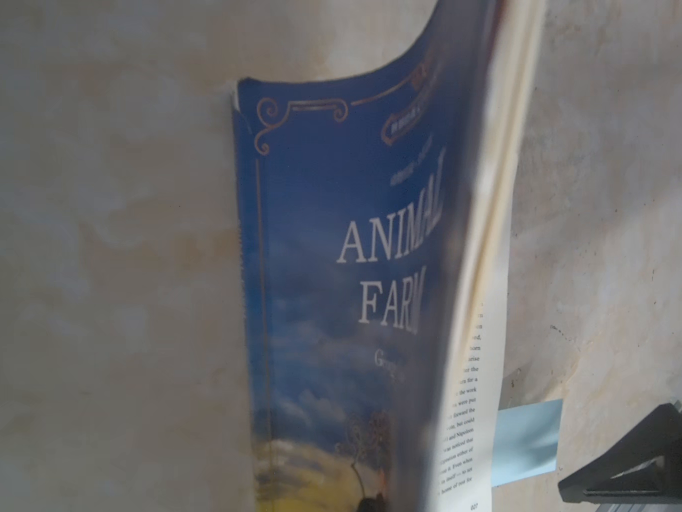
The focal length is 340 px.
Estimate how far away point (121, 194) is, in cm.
10.2
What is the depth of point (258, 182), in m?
0.117
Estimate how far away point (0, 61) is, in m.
0.085
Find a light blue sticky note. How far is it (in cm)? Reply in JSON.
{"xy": [527, 447], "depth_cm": 23.5}
